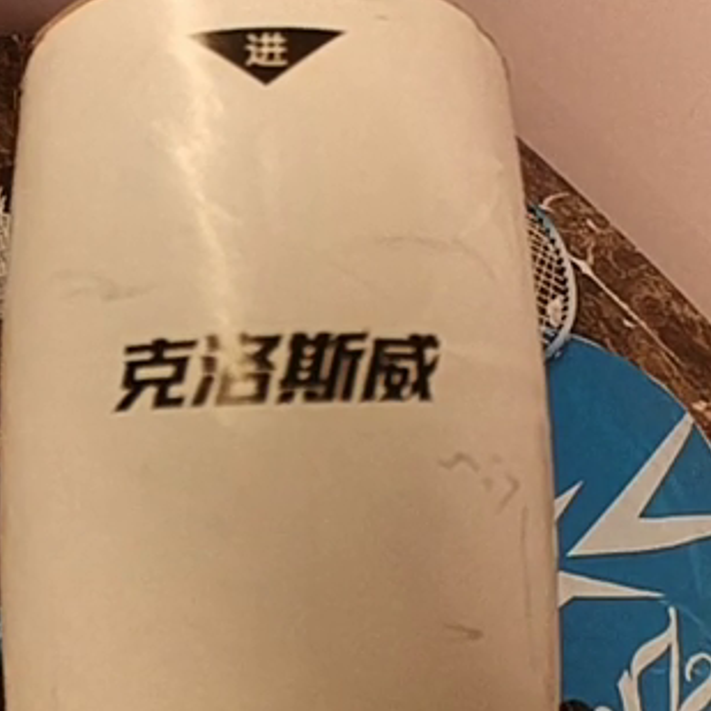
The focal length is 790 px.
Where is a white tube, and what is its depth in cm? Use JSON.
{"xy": [277, 564], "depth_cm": 6.0}
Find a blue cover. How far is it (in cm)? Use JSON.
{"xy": [661, 601], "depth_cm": 33.4}
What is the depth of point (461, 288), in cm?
6.8
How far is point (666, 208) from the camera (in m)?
0.59
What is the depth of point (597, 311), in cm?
51.1
